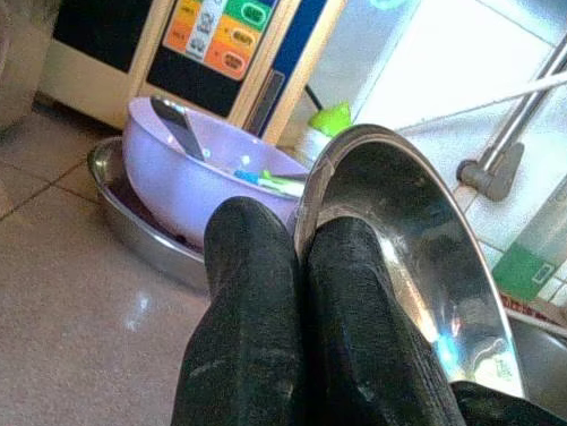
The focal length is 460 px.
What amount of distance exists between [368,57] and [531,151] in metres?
0.240

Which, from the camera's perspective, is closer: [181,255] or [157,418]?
[157,418]

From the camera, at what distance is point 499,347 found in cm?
21.2

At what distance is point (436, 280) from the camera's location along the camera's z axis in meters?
0.217

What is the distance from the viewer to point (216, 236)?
98mm

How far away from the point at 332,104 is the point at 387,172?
14.95 inches

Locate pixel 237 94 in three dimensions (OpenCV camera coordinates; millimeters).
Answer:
(-38, -94, 363)

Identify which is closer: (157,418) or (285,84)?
(157,418)

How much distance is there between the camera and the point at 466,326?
0.217 meters

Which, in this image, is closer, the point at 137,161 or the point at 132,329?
the point at 132,329

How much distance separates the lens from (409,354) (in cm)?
6.1

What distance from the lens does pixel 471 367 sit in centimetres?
21.2

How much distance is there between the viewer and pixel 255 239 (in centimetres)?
8.7

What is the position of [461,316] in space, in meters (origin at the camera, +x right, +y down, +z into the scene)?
(0.083, 0.049, 0.218)

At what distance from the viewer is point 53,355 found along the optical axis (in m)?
0.172

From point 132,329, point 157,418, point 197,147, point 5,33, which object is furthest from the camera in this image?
point 197,147

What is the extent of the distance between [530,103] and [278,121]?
325mm

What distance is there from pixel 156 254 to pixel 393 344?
0.667ft

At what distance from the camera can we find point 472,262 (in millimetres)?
214

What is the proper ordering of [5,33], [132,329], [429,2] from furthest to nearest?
[429,2] → [5,33] → [132,329]

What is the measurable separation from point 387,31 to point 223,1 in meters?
0.246

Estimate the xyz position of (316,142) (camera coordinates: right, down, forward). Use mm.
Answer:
(30, -67, 441)

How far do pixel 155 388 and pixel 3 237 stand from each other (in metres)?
0.112
